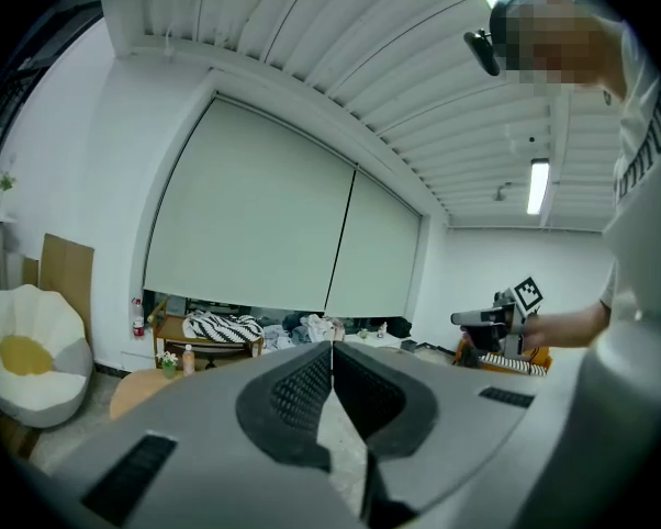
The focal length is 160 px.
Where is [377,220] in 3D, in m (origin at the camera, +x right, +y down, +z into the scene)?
(0.658, -0.630, 2.250)

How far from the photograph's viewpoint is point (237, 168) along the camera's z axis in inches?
49.14

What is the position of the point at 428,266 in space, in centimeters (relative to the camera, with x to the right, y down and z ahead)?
(186.0, 3.6, 286.9)

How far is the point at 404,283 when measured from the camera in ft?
9.12

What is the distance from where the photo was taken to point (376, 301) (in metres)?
2.39

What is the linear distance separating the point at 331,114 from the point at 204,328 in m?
2.17

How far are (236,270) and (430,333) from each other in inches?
151.11

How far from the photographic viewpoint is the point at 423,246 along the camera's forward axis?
2841 mm

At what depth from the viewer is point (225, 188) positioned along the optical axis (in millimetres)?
1220

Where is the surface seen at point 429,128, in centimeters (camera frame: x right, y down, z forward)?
(111.6, -153.5, 138.2)

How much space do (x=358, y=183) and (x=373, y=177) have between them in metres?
0.32

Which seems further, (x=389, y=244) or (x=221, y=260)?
(x=389, y=244)

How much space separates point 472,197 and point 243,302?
378.5 cm

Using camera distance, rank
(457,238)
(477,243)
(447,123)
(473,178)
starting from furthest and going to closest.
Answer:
(457,238) → (477,243) → (473,178) → (447,123)

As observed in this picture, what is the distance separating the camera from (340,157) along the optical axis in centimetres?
180.3

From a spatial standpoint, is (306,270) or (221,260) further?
(306,270)

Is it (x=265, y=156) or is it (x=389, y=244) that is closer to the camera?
(x=265, y=156)

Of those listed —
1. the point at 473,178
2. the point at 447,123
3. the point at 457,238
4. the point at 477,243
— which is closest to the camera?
the point at 447,123

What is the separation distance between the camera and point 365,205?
6.902 ft

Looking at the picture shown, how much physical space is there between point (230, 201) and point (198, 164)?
44.4cm

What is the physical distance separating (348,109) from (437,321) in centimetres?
404.3

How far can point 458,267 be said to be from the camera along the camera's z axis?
10.075 ft

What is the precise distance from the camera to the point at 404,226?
2649 mm
